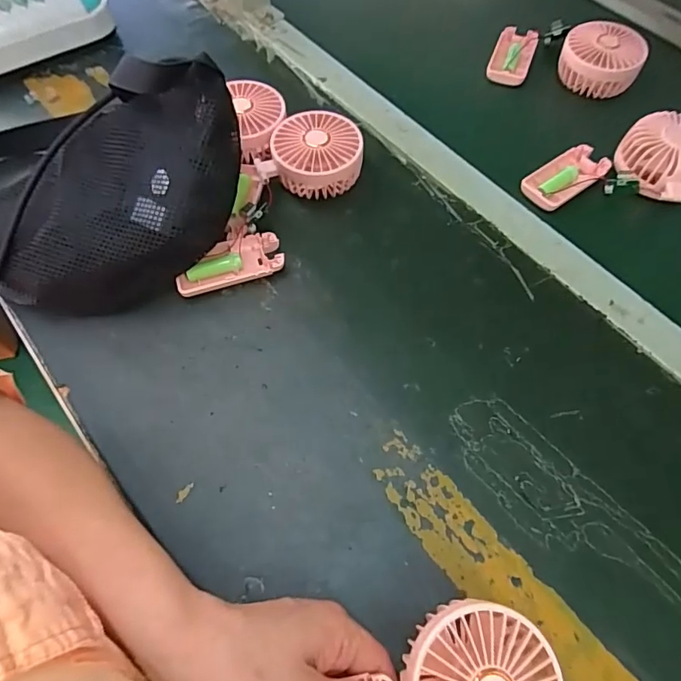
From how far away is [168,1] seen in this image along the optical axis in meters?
0.657

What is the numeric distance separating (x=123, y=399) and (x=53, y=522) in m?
0.142

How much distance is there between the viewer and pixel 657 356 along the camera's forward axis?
38.8 centimetres

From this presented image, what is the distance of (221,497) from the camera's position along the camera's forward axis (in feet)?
1.157

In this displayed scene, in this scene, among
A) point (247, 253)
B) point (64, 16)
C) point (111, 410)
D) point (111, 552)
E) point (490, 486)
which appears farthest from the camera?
point (64, 16)

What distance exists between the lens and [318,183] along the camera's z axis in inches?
18.04

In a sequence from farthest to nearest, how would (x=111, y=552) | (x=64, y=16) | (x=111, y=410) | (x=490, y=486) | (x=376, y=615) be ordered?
(x=64, y=16) → (x=111, y=410) → (x=490, y=486) → (x=376, y=615) → (x=111, y=552)

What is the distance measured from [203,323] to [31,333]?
0.467ft

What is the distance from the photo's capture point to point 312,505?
13.76 inches

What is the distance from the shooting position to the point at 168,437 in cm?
37.7

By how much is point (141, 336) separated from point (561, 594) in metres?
0.376

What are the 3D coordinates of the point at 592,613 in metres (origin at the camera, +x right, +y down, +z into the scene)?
(0.166, 0.180, 0.308)

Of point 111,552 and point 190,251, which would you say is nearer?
point 111,552

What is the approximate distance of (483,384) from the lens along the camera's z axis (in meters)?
0.389

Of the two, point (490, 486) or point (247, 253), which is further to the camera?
point (247, 253)

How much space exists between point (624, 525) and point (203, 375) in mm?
337

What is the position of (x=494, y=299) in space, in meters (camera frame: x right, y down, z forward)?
(0.137, -0.037, 0.428)

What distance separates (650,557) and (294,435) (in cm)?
26.6

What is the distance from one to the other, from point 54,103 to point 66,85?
0.087ft

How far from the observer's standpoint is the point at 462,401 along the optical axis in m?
0.383

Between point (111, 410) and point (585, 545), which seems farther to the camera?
point (111, 410)

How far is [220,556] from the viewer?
33.4cm

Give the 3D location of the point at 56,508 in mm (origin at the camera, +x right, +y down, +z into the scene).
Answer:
(-154, 92, 268)
